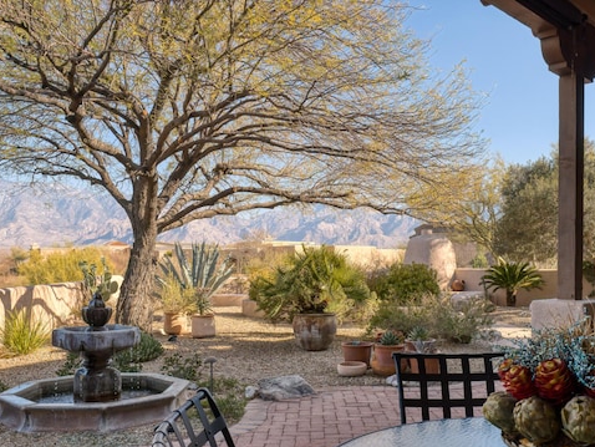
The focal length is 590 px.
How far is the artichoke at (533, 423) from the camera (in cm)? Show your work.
Opposite edges: (536, 396), (536, 444)
True span: about 9.5 cm
Apparent span = 444 - 396 = 48 px
Distance from the camera = focal length * true span / apparent span = 590 * 9.5 / 48 = 116.8 cm
